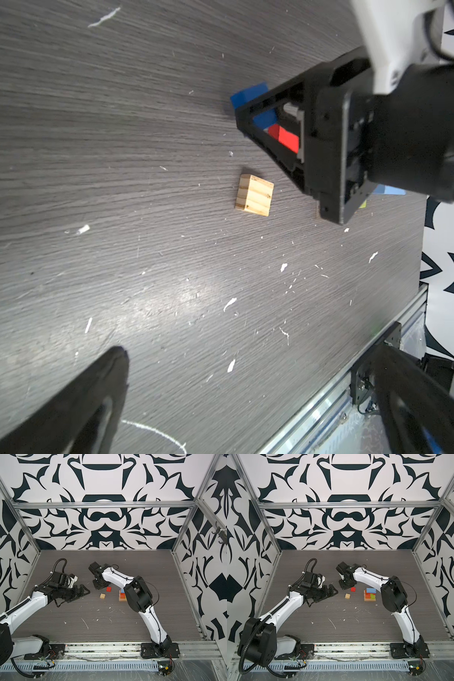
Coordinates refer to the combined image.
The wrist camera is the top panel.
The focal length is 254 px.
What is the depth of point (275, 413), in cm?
29.5
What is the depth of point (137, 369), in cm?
18.1
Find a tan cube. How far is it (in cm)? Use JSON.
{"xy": [254, 195], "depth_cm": 21.9}
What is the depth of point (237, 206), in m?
0.22
